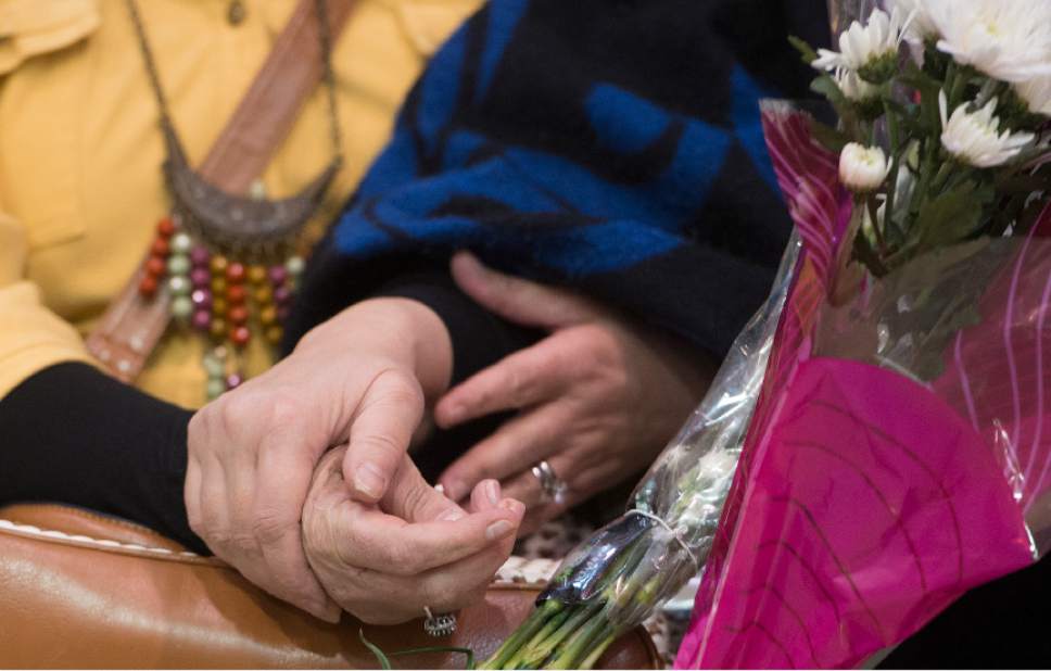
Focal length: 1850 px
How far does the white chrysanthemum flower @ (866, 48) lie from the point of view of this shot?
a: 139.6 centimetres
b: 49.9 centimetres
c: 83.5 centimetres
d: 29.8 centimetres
c: 83.5 centimetres
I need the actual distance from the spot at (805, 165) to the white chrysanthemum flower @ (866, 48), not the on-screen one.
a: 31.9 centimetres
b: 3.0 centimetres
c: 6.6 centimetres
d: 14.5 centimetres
c: 6.6 centimetres
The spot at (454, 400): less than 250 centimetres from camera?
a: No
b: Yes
b: Yes
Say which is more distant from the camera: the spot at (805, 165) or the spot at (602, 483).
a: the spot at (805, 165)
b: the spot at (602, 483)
b: the spot at (602, 483)
